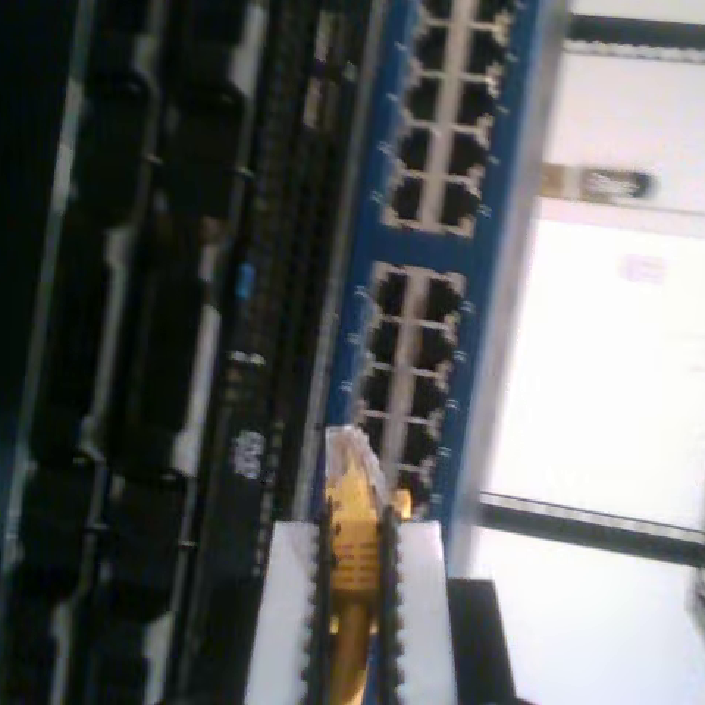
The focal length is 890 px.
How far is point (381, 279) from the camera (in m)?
0.25
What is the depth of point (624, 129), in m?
2.53
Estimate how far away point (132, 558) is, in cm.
25.7
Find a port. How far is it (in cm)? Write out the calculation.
Position in the image: (423, 94)
Opposite edges: (419, 120), (425, 77)
Size in the image = sqrt((425 - 419)^2 + (120 - 77)^2) = 43 px
True size ≈ 1.1 cm
Distance from the camera = focal length * true size / size in the image = 890 * 1.1 / 43 = 22.8 cm
